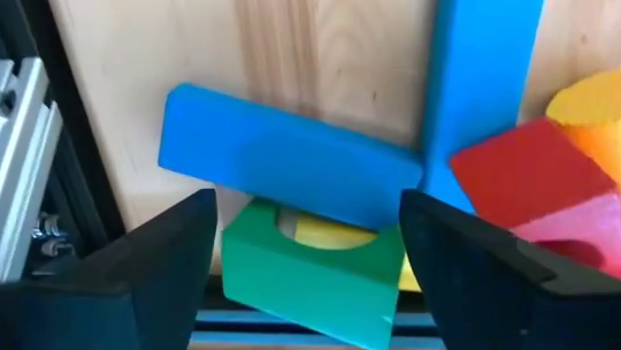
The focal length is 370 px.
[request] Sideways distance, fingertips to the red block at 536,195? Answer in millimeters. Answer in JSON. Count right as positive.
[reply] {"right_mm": 55}
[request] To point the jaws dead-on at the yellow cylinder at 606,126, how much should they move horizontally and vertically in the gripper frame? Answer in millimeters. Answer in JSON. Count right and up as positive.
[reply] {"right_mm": 76, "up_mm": 26}
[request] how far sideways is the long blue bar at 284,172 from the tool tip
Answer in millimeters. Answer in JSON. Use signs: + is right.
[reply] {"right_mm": -8}
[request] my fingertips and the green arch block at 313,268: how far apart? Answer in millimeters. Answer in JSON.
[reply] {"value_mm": 23}
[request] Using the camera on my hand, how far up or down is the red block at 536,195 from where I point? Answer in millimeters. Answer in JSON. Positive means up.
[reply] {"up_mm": 10}
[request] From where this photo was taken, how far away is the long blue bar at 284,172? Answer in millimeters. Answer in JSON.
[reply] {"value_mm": 127}
